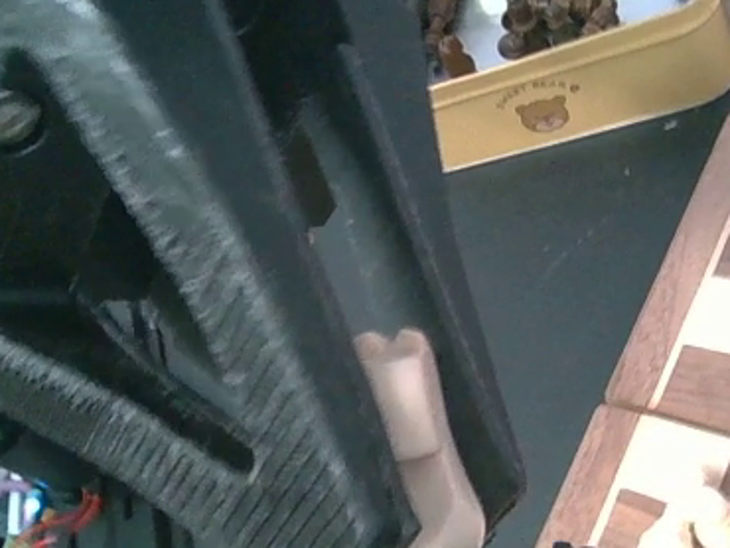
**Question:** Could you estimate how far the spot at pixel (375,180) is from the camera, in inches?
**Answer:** 3.7 in

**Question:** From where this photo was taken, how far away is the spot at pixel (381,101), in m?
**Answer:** 0.098 m

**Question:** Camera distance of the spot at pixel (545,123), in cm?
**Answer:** 39.1 cm

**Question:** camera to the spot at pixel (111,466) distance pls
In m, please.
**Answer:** 0.087 m

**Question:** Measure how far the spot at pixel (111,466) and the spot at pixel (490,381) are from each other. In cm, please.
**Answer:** 4.4 cm

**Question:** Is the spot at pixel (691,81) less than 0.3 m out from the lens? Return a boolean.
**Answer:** false

